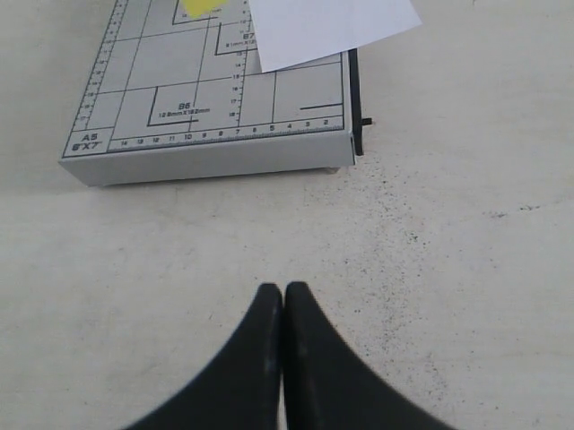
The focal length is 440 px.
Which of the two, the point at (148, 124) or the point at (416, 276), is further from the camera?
the point at (148, 124)
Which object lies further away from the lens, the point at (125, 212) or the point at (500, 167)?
the point at (125, 212)
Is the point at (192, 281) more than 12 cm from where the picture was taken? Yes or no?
yes
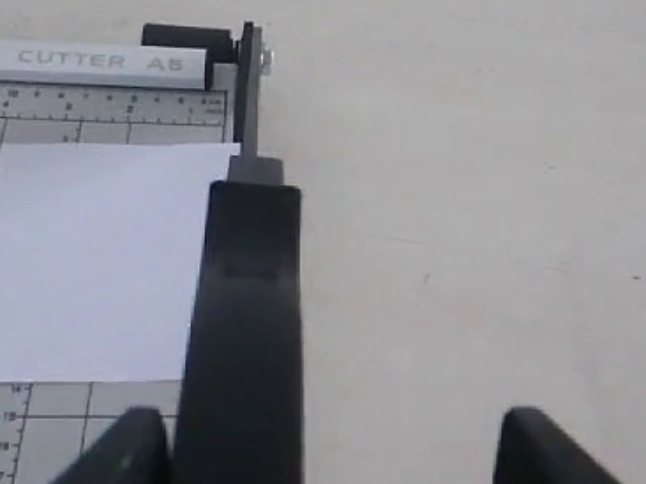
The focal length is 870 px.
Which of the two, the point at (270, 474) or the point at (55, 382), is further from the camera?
the point at (55, 382)
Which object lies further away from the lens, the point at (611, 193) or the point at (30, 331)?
the point at (611, 193)
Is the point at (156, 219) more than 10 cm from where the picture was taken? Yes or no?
yes
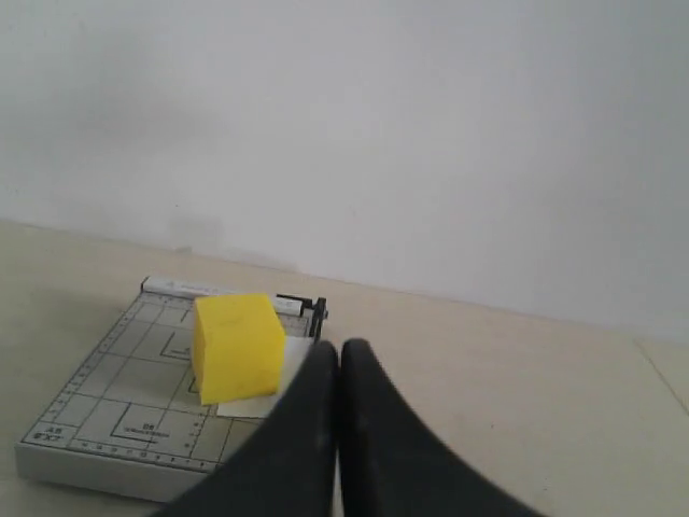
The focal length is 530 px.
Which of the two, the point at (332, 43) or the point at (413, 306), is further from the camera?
the point at (413, 306)
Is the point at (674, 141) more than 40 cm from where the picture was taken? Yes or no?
yes
